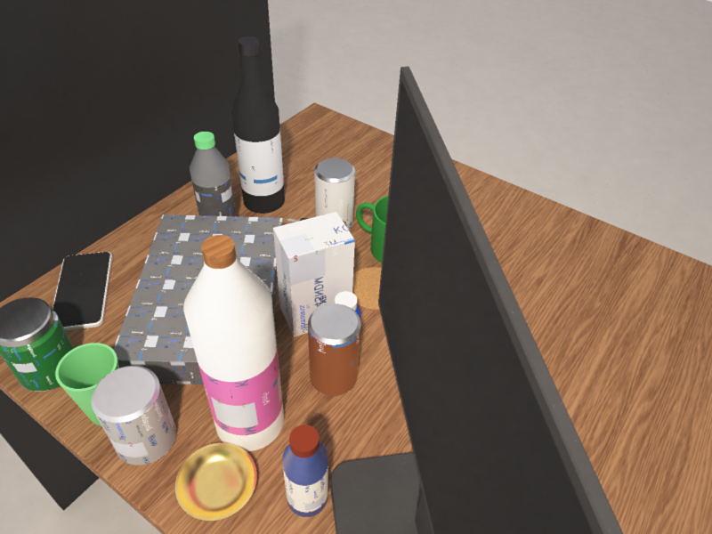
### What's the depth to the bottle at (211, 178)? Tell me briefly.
About 0.902 m.

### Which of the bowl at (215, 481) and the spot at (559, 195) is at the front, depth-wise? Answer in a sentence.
The bowl at (215, 481) is nearer.

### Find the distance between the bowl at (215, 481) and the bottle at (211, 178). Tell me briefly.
Close to 0.454 m.

